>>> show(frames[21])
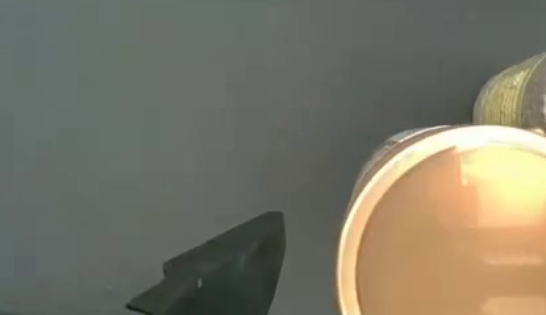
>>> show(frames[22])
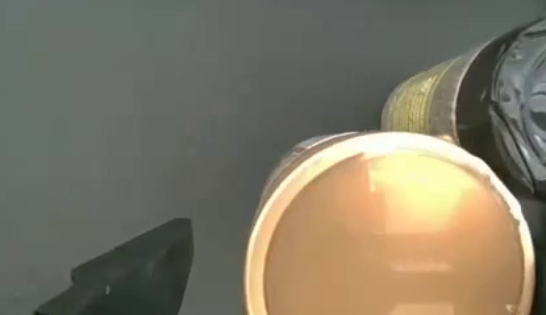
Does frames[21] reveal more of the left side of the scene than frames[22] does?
yes
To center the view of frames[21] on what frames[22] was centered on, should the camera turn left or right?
right
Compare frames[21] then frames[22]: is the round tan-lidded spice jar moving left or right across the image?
left
